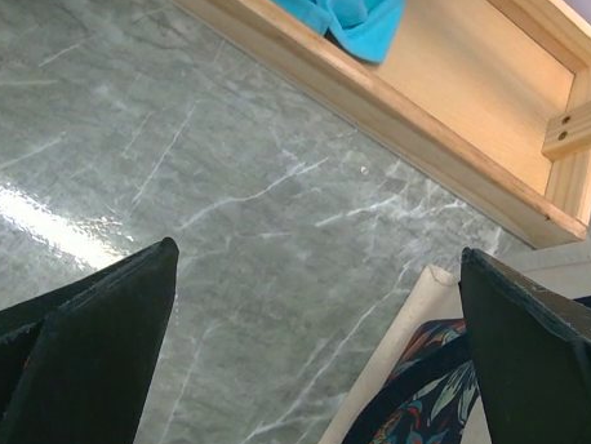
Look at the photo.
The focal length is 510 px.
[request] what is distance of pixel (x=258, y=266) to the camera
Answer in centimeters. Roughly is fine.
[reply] 37 cm
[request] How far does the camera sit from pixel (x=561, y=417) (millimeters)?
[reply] 79 mm
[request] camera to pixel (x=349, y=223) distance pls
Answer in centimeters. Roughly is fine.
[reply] 40 cm
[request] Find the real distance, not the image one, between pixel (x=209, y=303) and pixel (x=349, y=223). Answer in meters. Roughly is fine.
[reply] 0.13 m
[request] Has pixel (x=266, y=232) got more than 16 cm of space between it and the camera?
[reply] yes
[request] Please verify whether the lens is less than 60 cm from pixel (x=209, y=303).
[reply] yes
